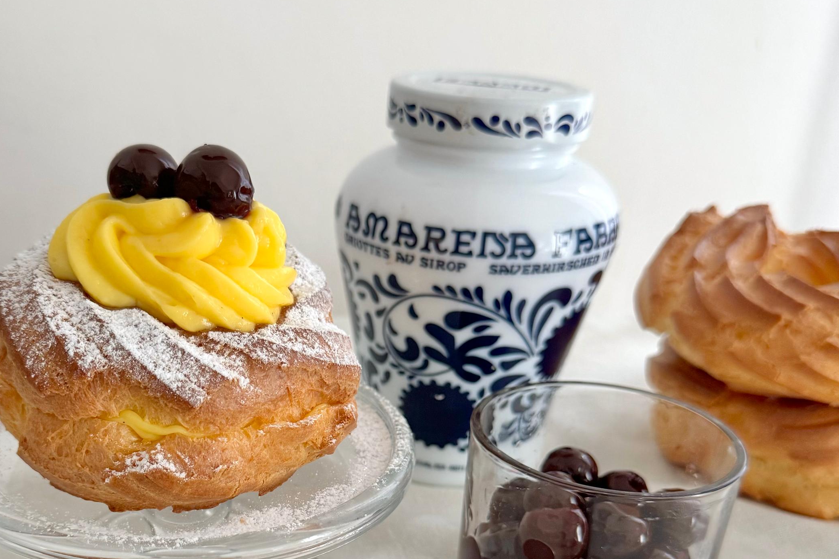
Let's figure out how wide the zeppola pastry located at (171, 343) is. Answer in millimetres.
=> 90
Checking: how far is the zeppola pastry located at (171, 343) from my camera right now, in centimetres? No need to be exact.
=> 31
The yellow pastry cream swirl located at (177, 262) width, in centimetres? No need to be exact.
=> 6
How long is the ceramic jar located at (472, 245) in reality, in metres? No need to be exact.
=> 0.13
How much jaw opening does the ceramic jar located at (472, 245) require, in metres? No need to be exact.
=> 0.08
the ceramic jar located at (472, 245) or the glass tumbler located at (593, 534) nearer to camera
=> glass tumbler
